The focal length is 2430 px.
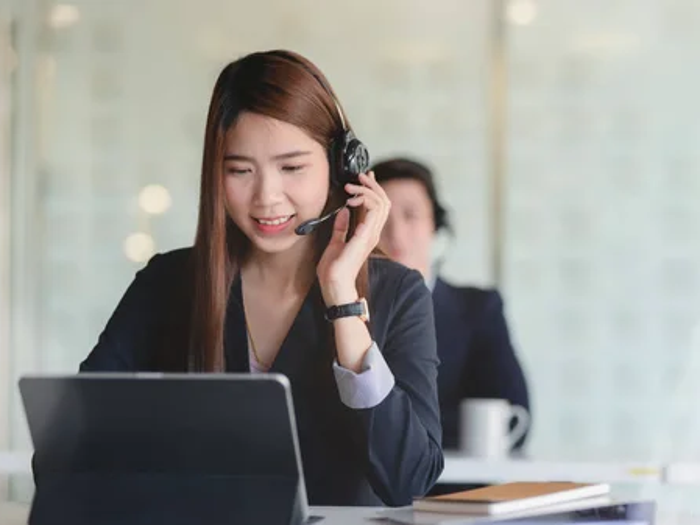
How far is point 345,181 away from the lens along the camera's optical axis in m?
3.84

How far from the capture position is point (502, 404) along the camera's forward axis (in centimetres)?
672

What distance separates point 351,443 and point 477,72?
4.99 metres

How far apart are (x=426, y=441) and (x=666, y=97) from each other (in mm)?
5083

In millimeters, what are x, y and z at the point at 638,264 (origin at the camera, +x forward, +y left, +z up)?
(8439, -1002, -5)

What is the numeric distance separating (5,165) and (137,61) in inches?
23.6

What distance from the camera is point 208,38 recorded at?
28.3 ft

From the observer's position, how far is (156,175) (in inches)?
339

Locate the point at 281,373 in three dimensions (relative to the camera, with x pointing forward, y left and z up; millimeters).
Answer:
(3685, 104, -168)

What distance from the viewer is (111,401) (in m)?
2.86

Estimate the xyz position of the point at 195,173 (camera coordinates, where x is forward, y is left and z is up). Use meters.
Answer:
(8.57, 0.54, 0.31)

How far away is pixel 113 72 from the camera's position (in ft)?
28.5

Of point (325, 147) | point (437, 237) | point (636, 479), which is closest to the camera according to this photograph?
point (325, 147)

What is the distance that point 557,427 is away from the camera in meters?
8.44

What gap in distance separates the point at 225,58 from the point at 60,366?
1251 millimetres

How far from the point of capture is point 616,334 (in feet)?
27.7

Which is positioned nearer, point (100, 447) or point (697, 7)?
point (100, 447)

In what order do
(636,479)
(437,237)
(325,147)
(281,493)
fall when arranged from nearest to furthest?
(281,493) < (325,147) < (636,479) < (437,237)

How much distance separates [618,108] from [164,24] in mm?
1638

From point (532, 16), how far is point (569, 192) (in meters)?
0.63

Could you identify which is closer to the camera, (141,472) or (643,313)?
(141,472)

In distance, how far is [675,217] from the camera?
845 centimetres
